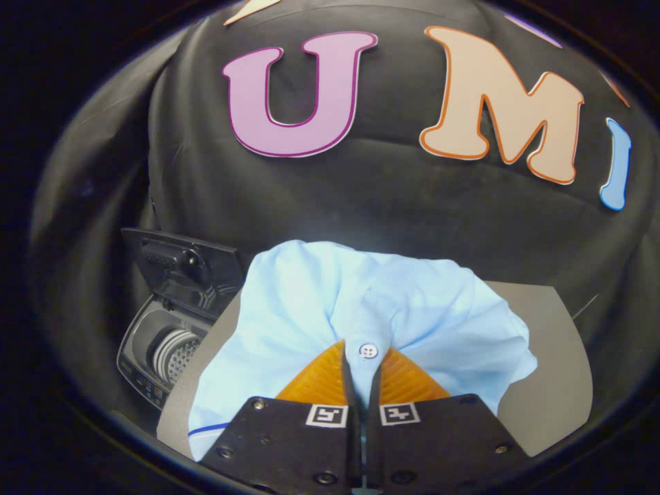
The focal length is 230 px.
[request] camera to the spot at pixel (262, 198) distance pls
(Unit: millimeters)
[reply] 468
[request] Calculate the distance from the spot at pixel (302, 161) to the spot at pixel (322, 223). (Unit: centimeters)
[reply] 14.7
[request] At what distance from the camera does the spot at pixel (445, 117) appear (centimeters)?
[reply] 23.7
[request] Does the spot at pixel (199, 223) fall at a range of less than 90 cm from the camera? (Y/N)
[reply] Y.
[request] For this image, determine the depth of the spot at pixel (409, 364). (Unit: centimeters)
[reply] 10.2
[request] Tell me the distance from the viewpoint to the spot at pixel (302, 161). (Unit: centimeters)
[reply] 38.7
